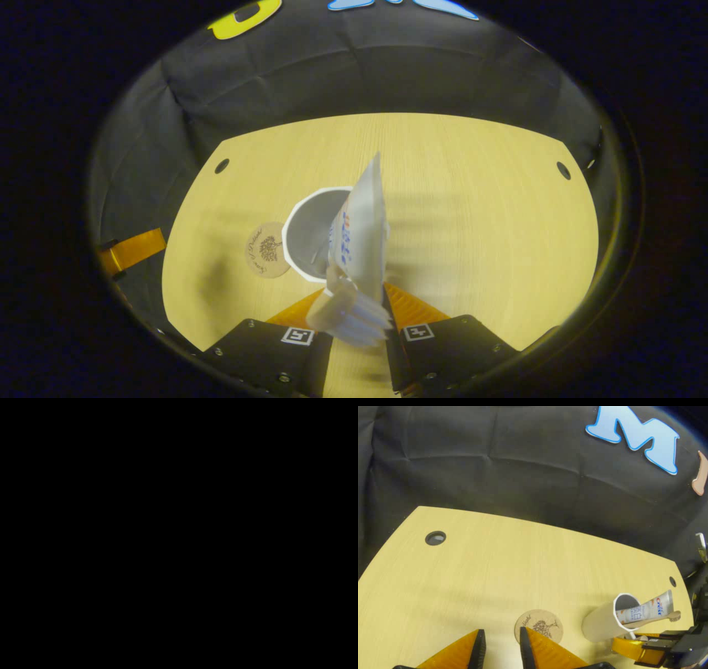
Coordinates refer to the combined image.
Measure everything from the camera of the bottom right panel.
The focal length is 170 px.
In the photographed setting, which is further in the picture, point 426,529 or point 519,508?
point 519,508

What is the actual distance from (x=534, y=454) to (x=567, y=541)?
32.8 cm

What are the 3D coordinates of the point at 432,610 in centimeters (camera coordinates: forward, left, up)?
(20.1, 15.9, -13.0)

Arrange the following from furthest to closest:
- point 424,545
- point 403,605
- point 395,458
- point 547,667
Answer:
point 395,458 > point 424,545 > point 403,605 > point 547,667

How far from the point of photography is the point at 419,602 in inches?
7.92

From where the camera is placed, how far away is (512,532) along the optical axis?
40.7 centimetres

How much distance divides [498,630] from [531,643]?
0.504ft

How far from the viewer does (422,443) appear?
40.0 centimetres

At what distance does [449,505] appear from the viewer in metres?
0.573

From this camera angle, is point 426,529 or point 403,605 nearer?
point 403,605

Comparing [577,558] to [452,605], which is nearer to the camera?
[452,605]

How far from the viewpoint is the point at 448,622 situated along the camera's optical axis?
0.643 ft

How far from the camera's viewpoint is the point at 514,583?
0.297m

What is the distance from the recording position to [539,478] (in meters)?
0.525

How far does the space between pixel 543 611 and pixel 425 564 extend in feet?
0.820

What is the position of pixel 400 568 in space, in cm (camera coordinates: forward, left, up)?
(23.4, 25.3, -6.0)

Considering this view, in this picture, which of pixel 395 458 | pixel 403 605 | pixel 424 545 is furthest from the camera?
pixel 395 458

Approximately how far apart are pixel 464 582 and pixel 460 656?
8.63 inches

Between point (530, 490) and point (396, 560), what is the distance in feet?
1.538

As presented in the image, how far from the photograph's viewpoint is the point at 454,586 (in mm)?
251

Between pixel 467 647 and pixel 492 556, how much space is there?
26.4 cm

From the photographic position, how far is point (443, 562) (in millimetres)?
280

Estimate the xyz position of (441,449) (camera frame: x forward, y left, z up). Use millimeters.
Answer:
(431, 290, 368)
